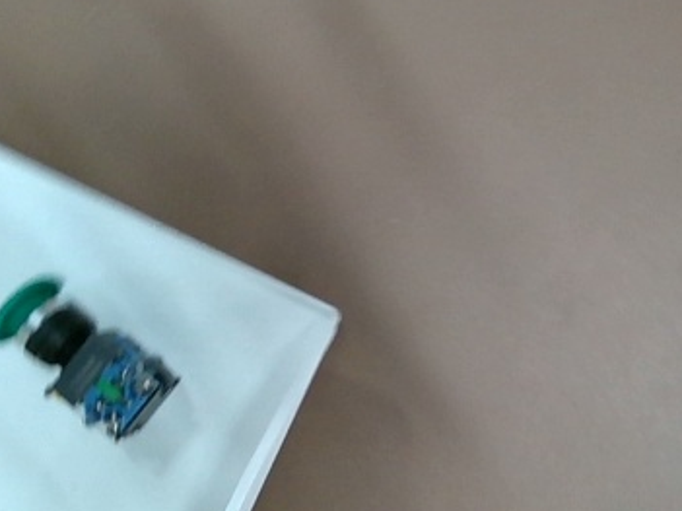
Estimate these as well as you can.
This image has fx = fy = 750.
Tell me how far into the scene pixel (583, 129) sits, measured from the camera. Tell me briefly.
Approximately 408 mm.
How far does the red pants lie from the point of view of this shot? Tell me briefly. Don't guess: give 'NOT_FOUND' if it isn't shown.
NOT_FOUND
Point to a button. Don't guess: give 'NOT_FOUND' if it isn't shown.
(84, 358)
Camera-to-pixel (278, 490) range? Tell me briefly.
Roughly 431 mm.
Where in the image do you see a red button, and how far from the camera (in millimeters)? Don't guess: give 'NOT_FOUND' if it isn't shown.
NOT_FOUND
